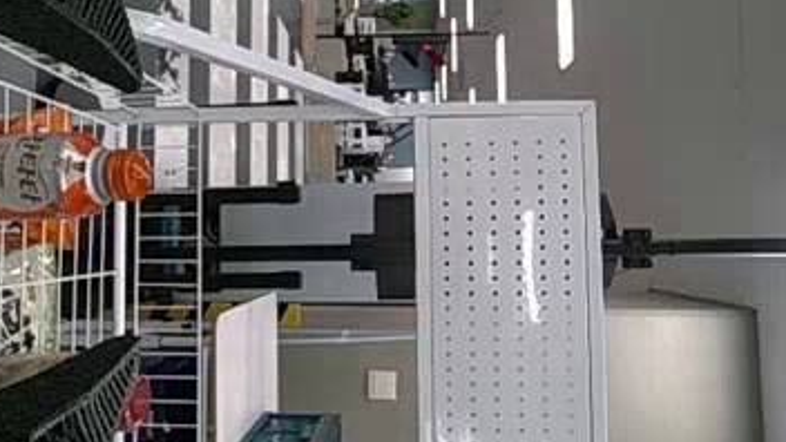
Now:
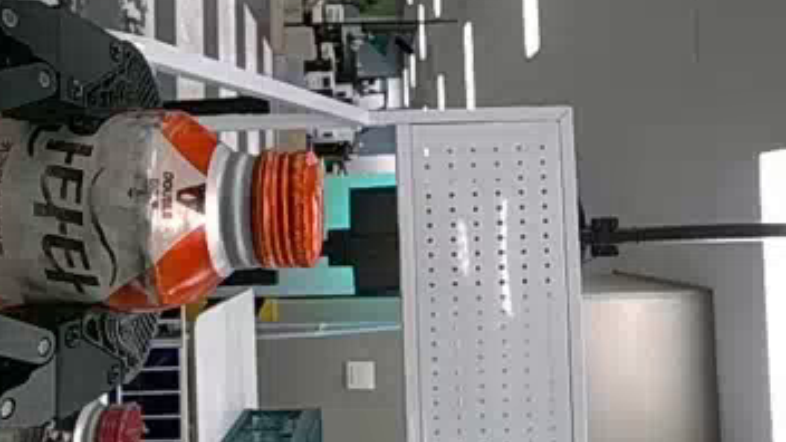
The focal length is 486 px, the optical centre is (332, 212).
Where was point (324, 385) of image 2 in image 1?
[346, 393]
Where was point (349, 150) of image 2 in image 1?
[378, 162]
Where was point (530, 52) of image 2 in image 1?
[564, 63]
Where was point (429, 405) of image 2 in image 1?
[443, 402]
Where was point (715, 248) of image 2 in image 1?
[760, 266]
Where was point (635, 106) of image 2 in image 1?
[673, 117]
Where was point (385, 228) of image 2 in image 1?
[409, 234]
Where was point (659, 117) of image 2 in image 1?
[699, 128]
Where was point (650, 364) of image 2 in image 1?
[688, 386]
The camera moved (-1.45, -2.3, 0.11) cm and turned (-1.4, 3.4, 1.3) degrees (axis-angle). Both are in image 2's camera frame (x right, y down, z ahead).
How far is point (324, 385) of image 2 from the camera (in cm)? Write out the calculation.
In image 1: (346, 393)
Lens distortion: small
Corrected for the turn = (346, 393) rotated by (1.4, -3.4, -1.3) degrees = (321, 380)
Disparity in y = 380 - 385 = -5 px, too small to triangulate
Depth ≈ 216.1 cm
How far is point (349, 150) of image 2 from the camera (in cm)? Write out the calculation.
In image 1: (378, 162)
Lens distortion: small
Corrected for the turn = (378, 162) rotated by (1.4, -3.4, -1.3) degrees = (348, 149)
Disparity in x = 348 - 349 = -1 px, too small to triangulate
Depth ≈ 759.6 cm
